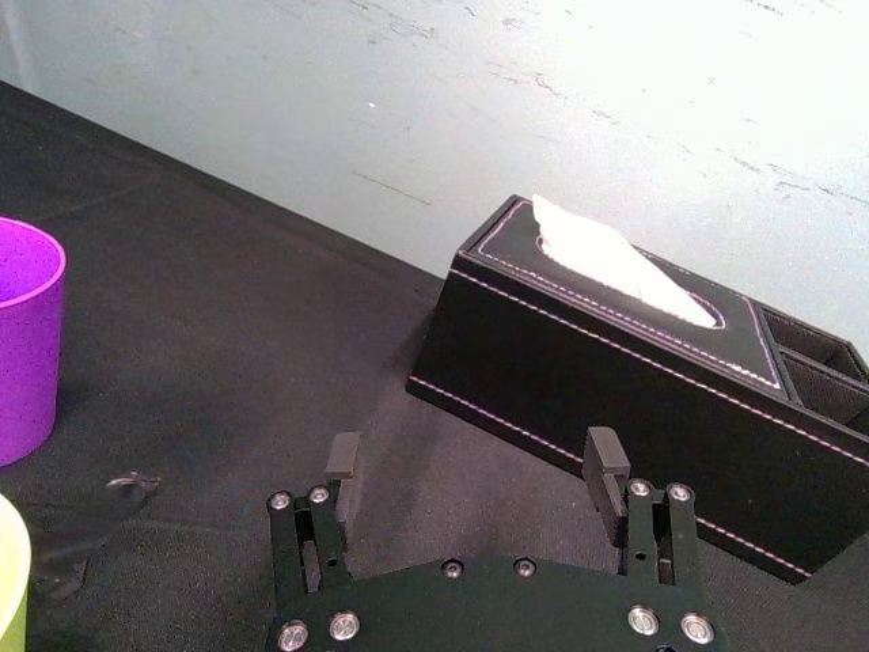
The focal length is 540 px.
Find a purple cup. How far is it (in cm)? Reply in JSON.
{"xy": [21, 340], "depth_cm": 17.5}
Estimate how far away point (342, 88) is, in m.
0.66
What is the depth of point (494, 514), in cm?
26.3
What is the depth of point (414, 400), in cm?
31.2
